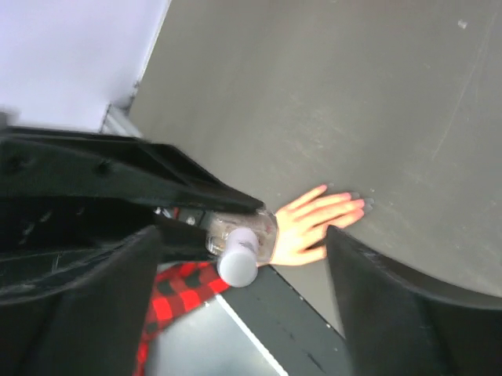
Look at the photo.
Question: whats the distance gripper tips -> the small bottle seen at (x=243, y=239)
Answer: 0.6 in.

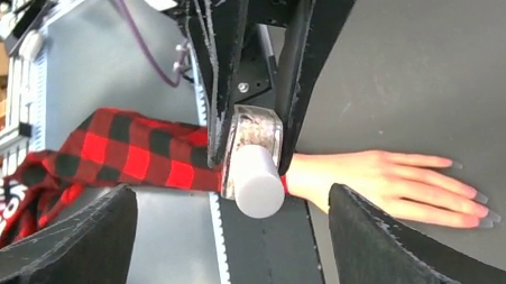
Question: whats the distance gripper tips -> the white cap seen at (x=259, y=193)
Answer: 0.5 in.

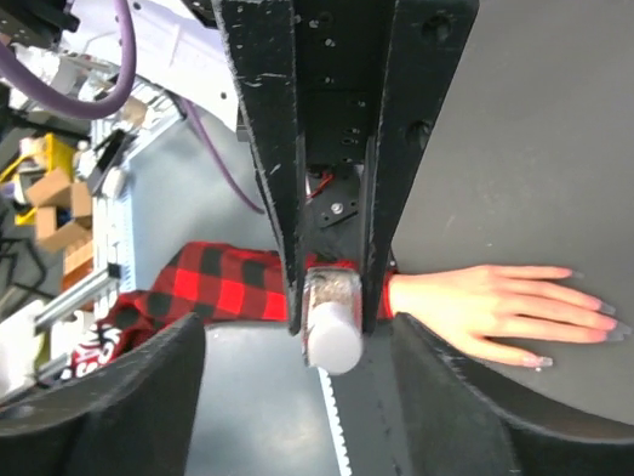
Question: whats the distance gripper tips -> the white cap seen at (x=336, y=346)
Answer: 0.6 in.

